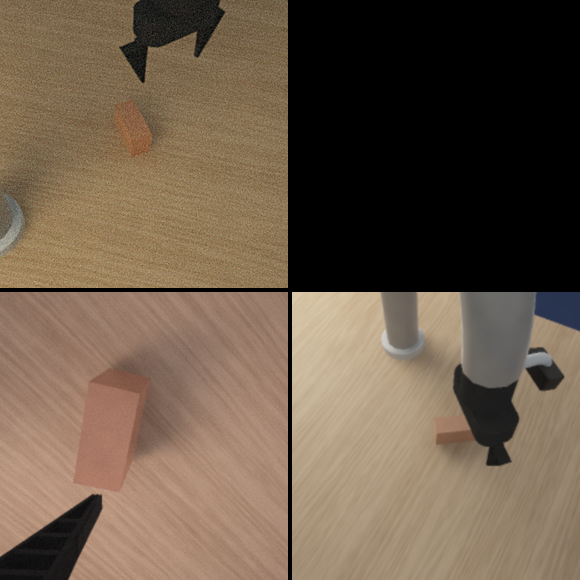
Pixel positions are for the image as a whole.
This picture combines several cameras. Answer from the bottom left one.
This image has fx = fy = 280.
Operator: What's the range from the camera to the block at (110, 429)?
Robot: The block at (110, 429) sits about 19cm away.
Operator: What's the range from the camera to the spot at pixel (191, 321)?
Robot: The spot at pixel (191, 321) sits about 19cm away.
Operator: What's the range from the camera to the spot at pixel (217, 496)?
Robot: The spot at pixel (217, 496) sits about 25cm away.
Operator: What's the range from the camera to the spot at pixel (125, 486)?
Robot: The spot at pixel (125, 486) sits about 26cm away.
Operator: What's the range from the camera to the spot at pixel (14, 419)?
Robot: The spot at pixel (14, 419) sits about 25cm away.
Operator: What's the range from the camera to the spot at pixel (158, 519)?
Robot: The spot at pixel (158, 519) sits about 27cm away.
